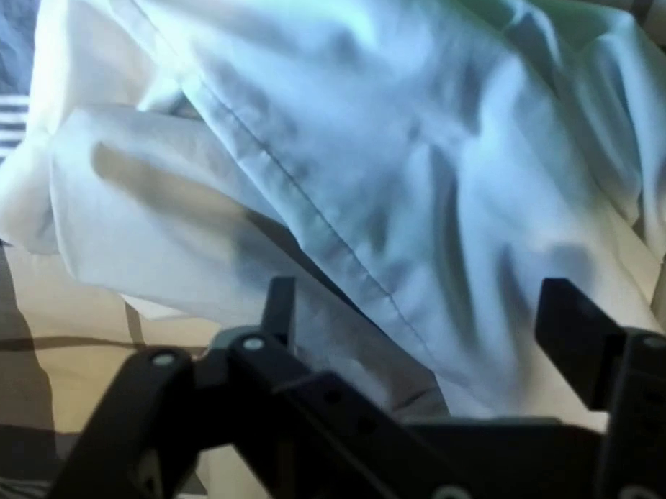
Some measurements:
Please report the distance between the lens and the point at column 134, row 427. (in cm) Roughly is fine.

~9 centimeters

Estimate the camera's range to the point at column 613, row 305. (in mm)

~229 millimeters

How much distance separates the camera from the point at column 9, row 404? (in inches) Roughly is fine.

~16 inches

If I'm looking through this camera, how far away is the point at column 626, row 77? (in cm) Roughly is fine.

~22 centimeters

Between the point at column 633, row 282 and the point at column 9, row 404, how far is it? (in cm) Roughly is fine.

~42 centimeters

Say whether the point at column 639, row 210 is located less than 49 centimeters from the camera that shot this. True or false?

true

